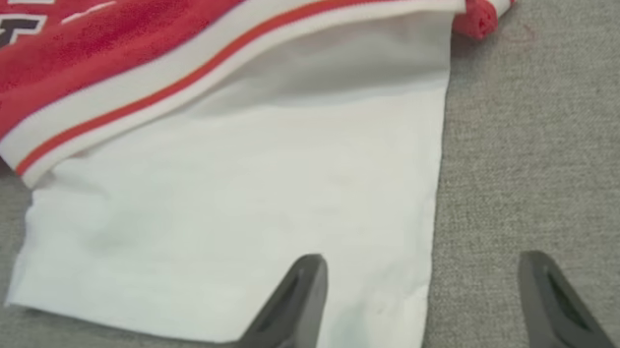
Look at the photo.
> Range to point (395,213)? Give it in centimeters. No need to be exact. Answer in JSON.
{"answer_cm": 14}
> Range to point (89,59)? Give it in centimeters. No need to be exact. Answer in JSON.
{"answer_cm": 20}
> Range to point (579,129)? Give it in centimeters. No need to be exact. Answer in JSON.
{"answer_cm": 13}
